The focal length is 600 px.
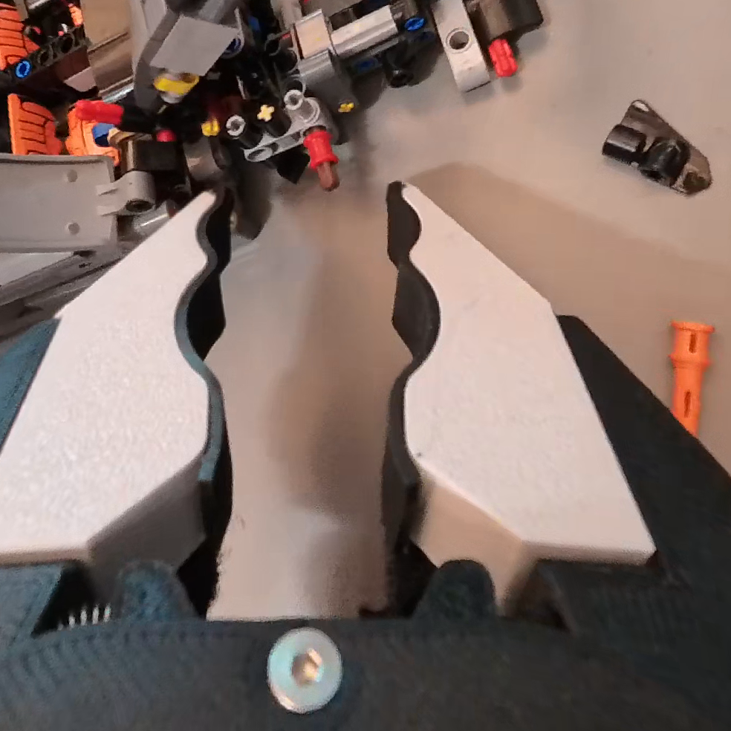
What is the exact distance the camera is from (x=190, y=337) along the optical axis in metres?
0.091

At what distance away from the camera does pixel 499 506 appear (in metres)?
0.071

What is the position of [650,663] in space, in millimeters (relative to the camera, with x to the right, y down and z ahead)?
(25, 25, 62)

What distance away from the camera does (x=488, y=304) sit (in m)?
0.097

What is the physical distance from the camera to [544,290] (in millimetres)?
142

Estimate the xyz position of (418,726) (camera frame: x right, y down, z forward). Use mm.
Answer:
(4, 27, 53)

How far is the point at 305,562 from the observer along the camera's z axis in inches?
6.32

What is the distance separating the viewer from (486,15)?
13.7cm

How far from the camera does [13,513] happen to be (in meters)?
0.066

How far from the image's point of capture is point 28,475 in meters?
0.069

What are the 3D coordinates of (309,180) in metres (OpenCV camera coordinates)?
(-0.016, -0.054, 0.163)

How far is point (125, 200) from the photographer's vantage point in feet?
0.429
